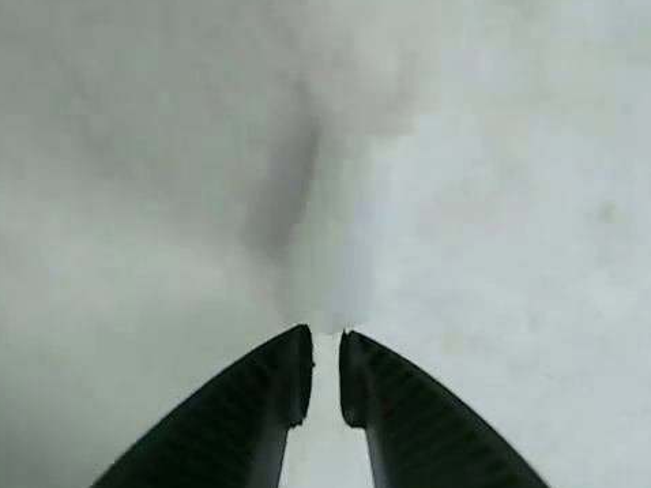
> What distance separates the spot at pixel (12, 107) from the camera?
13.8 cm.
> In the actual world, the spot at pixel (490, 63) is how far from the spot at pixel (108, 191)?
8.9 cm.
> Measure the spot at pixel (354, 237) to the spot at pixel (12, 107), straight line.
7.9 cm.
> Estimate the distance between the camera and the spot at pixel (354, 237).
14.3 cm.
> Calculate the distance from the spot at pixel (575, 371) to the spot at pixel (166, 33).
12.4 cm.
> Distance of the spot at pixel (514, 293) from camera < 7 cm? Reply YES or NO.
NO.
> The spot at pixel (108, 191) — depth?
14.3 cm.
